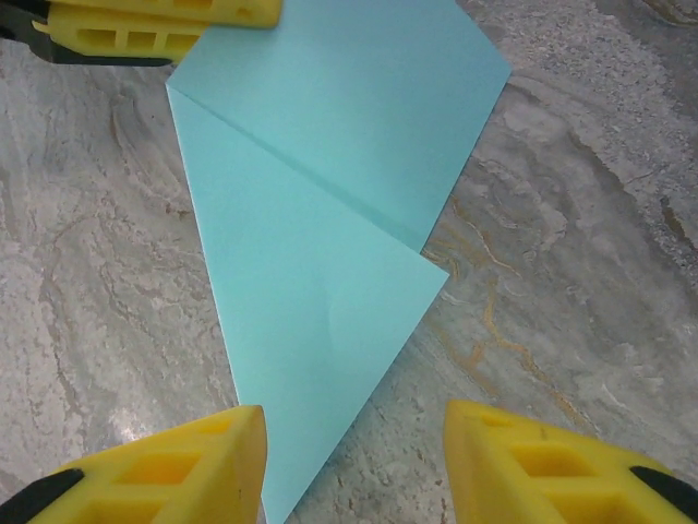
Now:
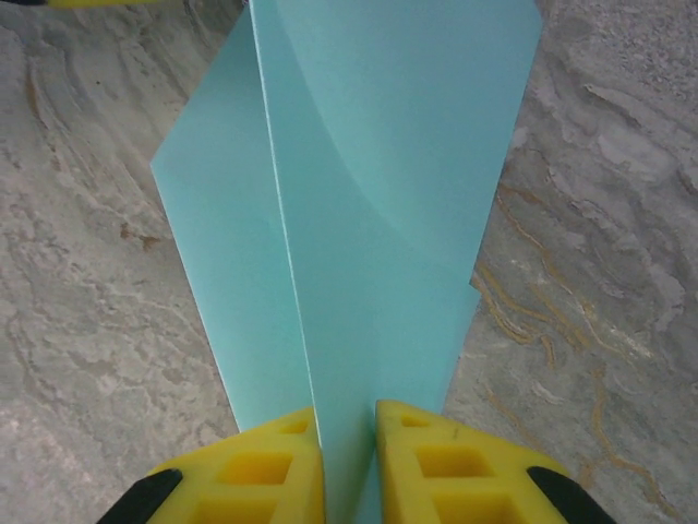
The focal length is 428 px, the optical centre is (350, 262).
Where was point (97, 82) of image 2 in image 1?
[152, 116]
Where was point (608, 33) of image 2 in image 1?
[517, 34]
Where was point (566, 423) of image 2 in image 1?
[464, 317]
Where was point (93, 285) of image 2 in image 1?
[149, 243]
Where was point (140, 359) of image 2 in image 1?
[176, 287]
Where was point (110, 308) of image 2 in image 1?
[159, 256]
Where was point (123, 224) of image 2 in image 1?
[167, 204]
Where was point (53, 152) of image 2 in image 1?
[126, 163]
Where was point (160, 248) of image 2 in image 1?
[190, 217]
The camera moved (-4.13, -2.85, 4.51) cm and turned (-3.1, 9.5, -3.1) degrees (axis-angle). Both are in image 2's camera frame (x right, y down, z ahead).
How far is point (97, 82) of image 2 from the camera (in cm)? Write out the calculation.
Match in image 1: (152, 116)
Lens distortion: small
Corrected for the turn = (152, 116) rotated by (3.1, -9.5, 3.1) degrees = (62, 60)
Disparity in x = 62 − 97 = -35 px
Pixels from centre = 62 − 350 = -288 px
Depth = (focal length × move right − pixels from centre × move ahead) / disparity = (428 × (-4.13) − (-288) × 4.51) / (-35) = (-1767.64 − (-1298.88)) / (-35) = -468.76 / (-35) = 13.4 cm
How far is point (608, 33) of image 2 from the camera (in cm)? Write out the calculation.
Match in image 1: (517, 34)
Lens distortion: small
Corrected for the turn = (517, 34) rotated by (3.1, -9.5, 3.1) degrees = (455, 24)
Disparity in x = 455 − 608 = -153 px
Pixels from centre = 455 − 350 = 105 px
Depth = (focal length × move right − pixels from centre × move ahead) / disparity = (428 × (-4.13) − 105 × 4.51) / (-153) = (-1767.64 − 473.55) / (-153) = -2241.19 / (-153) = 14.6 cm
